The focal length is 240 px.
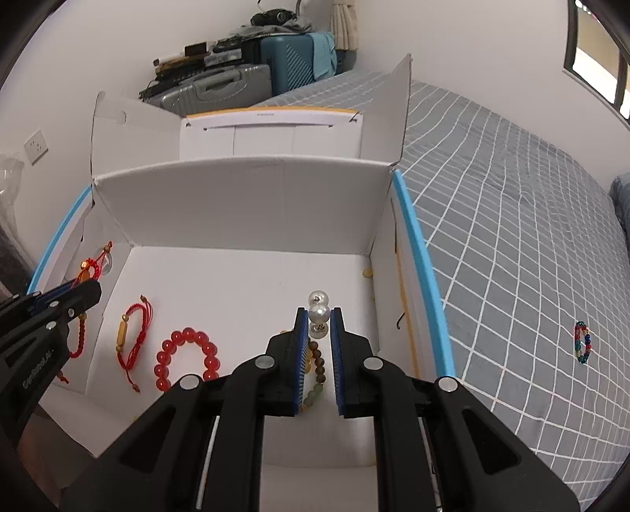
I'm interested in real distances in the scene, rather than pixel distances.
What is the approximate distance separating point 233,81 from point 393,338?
0.857 metres

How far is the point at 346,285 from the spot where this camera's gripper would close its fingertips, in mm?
126

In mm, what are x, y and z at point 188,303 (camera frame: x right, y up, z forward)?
(-143, -50, 229)

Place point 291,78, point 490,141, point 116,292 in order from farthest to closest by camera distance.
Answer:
point 291,78, point 490,141, point 116,292

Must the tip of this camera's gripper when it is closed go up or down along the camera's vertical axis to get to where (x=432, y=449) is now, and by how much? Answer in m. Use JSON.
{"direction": "down", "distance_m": 0.024}

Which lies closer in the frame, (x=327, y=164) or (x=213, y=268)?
(x=327, y=164)

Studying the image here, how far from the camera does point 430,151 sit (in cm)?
50.2

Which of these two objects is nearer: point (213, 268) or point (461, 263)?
point (213, 268)

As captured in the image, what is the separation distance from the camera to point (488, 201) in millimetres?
390

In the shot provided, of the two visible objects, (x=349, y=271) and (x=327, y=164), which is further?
(x=349, y=271)

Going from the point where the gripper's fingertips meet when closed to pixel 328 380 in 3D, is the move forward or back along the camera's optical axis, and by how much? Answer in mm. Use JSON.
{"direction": "forward", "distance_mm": 62}

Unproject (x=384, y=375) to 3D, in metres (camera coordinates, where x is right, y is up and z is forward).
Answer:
(0.021, -0.039, 0.071)

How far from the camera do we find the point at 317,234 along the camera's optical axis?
253 millimetres

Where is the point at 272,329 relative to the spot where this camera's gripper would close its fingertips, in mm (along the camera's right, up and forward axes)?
(-47, -32, 90)

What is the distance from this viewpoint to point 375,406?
65mm

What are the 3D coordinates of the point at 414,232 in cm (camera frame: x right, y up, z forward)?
(5.8, 1.5, 14.4)

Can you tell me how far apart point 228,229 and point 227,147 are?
0.743 feet

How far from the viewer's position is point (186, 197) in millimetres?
213

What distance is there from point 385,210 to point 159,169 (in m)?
0.218

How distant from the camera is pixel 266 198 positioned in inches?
8.54

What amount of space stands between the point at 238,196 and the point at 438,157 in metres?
0.479

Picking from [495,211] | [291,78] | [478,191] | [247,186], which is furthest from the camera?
[291,78]

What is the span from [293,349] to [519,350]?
10.88 inches

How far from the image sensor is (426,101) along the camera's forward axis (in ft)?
2.337

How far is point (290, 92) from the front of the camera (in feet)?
2.339

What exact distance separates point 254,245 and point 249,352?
0.121 metres

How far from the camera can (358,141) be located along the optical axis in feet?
1.272
